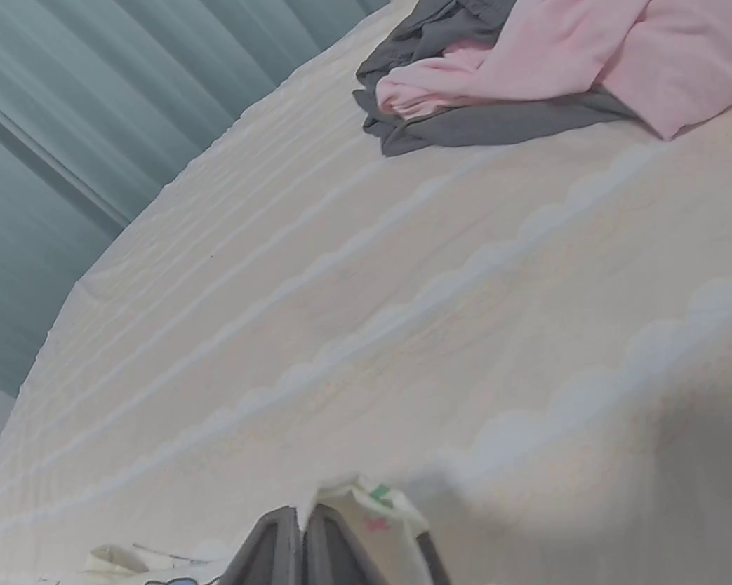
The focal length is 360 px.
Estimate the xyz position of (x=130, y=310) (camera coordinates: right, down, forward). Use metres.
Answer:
(-0.331, 0.021, 0.445)

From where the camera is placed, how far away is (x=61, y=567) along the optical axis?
177mm

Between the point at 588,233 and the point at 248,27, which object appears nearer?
the point at 588,233

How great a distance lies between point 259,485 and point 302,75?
88.1 cm

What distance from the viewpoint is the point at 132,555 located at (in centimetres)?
15.2

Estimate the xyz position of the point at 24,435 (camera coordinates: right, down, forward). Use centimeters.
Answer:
(-60.1, 25.2, 43.6)

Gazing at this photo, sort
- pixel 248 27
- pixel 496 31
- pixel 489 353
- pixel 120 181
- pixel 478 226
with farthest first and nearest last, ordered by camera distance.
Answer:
1. pixel 120 181
2. pixel 248 27
3. pixel 496 31
4. pixel 478 226
5. pixel 489 353

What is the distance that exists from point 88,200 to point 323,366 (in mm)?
1525

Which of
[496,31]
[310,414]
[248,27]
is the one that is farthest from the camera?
[248,27]

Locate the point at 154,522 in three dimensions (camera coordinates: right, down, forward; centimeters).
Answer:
(-12.1, 13.7, 16.6)

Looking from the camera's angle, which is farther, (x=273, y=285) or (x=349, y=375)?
(x=273, y=285)

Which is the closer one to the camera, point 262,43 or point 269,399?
point 269,399

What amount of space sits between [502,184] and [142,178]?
1447 mm

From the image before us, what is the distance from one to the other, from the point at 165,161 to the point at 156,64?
0.367 m

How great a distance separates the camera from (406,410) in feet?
0.466

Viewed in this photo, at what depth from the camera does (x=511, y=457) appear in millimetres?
112

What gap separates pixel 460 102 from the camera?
23.5 cm

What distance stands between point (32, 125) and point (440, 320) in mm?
1625

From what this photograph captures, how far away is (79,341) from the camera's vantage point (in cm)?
53.7

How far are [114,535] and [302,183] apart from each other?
341 mm

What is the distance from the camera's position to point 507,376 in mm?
130

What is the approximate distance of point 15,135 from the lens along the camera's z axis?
0.933 m

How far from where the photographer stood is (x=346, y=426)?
151 millimetres
